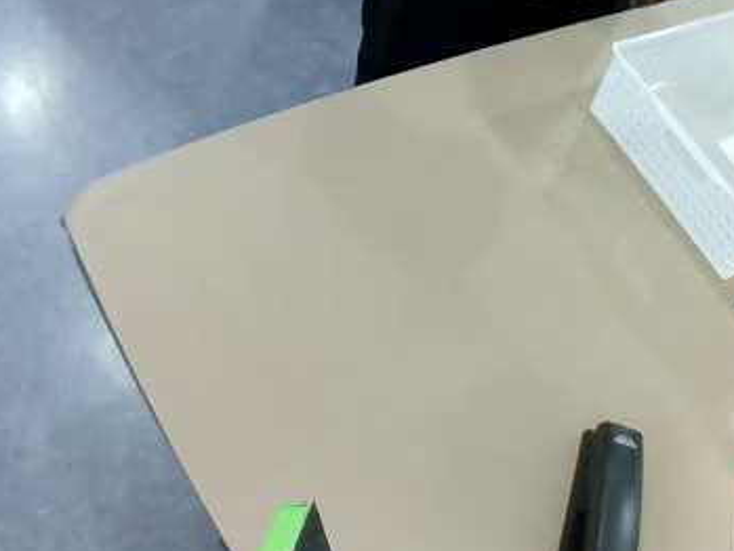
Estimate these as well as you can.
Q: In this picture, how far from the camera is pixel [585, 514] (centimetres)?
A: The camera is 43.8 centimetres from pixel [585, 514].
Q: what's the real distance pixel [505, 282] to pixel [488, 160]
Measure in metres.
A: Close to 0.107 metres.
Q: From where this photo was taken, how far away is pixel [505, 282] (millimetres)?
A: Its depth is about 538 millimetres.
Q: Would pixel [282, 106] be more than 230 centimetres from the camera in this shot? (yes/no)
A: no
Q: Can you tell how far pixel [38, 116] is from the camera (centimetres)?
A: I'd say 157.6 centimetres.
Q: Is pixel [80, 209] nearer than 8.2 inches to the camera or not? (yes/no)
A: no
